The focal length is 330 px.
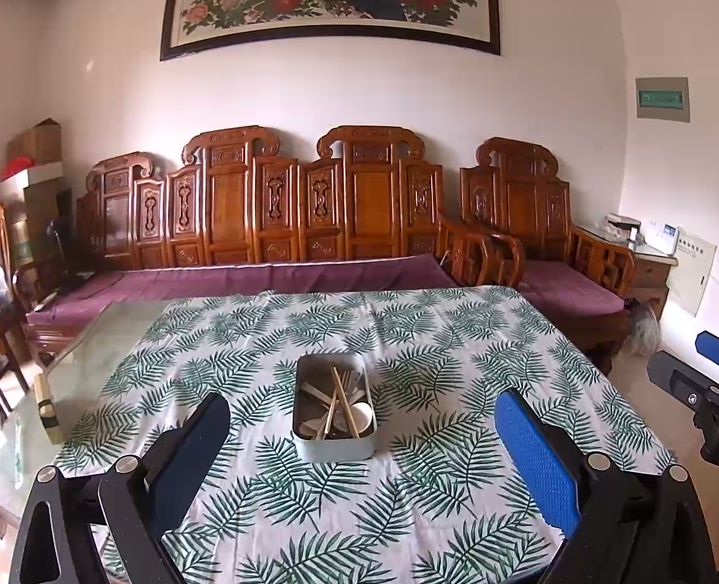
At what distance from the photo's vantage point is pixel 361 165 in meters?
1.51

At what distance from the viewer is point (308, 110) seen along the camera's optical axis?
1.43 metres

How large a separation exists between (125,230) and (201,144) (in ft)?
2.09

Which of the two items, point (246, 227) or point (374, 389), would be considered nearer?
point (374, 389)

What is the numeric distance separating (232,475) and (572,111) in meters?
2.25

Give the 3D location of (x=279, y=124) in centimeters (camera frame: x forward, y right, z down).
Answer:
(144.8, -39.4, -82.5)

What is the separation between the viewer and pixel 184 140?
1.42 metres

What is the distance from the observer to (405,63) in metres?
1.36

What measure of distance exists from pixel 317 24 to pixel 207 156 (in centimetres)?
87.1

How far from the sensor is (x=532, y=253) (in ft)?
5.33

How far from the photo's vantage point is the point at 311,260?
1577 millimetres

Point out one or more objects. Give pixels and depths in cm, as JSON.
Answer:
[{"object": "carved wooden sofa", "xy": [283, 215], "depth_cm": 152.9}, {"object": "leaf-print cloth", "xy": [417, 499], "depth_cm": 37.6}, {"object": "grey metal box", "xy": [334, 449], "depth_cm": 42.3}]

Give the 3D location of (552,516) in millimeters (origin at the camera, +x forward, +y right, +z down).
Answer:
(65, 55, 63)

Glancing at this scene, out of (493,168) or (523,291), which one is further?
(493,168)

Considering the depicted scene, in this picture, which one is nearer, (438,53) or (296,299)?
(296,299)

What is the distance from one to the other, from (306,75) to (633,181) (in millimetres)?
2097

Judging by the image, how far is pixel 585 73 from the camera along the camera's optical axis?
4.452ft

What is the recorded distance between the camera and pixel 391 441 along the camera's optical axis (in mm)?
478
